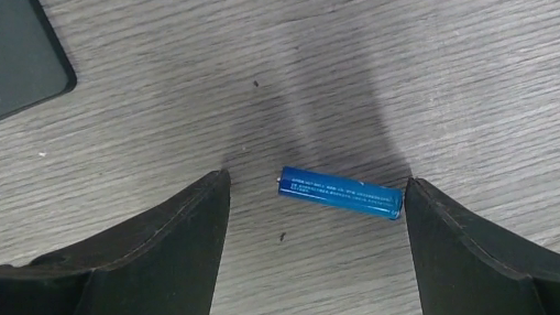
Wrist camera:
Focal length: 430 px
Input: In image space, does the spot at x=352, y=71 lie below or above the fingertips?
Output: above
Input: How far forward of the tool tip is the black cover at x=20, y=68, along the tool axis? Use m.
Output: around 0.022 meters
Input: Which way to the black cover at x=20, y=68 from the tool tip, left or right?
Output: left
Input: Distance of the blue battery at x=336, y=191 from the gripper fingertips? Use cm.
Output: around 0.8 centimeters
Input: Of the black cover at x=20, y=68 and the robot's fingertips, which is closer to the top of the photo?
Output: the black cover at x=20, y=68
